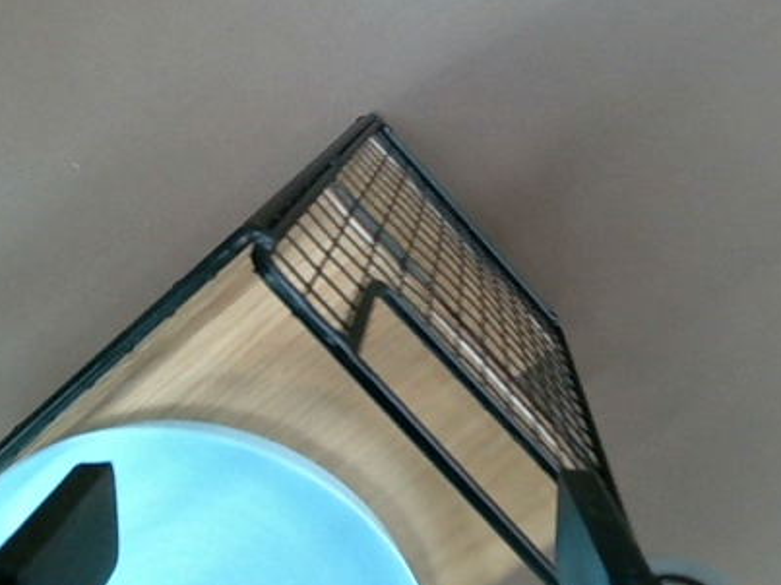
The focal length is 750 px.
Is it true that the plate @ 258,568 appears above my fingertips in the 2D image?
No.

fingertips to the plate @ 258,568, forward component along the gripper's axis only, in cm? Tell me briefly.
Around 9.8 cm to go.

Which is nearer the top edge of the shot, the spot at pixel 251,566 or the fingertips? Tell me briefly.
The fingertips are nearer the top of the shot than the spot at pixel 251,566.

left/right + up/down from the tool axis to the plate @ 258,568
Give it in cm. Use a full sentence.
The offset is 3.7 cm to the left and 8.0 cm down.

